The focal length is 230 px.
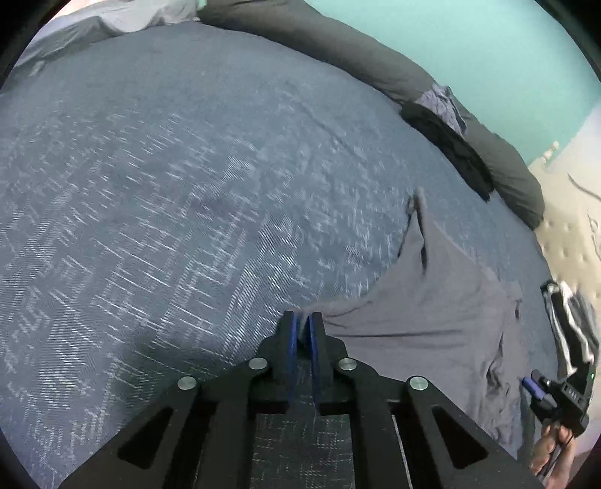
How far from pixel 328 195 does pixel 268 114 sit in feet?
0.383

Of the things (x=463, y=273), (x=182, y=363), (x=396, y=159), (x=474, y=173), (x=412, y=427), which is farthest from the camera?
(x=474, y=173)

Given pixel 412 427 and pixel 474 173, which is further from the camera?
pixel 474 173

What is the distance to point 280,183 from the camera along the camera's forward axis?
156mm

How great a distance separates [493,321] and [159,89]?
0.456 meters

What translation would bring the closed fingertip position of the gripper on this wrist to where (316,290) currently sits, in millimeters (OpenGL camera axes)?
(8, 16, -1)

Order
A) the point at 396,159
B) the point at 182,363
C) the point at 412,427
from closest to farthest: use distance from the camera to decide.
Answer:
the point at 412,427, the point at 182,363, the point at 396,159

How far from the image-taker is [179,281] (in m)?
0.097

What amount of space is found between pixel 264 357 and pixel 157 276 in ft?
0.201

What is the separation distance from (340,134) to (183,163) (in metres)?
0.191

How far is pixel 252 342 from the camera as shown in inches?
4.01

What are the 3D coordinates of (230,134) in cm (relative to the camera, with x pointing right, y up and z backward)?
(-5.8, 9.8, -16.2)

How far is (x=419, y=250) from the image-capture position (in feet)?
0.636

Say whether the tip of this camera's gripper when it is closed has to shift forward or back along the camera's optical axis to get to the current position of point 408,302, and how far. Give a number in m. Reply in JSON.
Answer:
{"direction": "forward", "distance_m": 0.028}

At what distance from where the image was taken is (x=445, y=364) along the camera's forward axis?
15.1cm

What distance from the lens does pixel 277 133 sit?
0.189m

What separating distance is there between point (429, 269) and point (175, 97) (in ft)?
0.955

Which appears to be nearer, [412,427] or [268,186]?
[412,427]

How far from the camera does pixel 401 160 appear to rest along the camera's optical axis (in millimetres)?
304

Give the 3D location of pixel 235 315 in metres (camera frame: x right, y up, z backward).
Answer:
(-0.031, -0.027, -0.104)

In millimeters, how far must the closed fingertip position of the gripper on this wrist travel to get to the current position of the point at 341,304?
24

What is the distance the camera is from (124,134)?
0.383 ft

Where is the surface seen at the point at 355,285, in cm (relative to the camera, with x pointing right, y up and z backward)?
(3.3, -1.8, -14.6)

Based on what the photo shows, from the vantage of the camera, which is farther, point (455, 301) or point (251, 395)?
point (455, 301)

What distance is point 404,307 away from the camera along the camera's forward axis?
0.155m

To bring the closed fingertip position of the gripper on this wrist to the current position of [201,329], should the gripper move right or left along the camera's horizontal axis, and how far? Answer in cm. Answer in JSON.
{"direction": "left", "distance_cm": 4.5}

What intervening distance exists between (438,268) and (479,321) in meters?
0.084
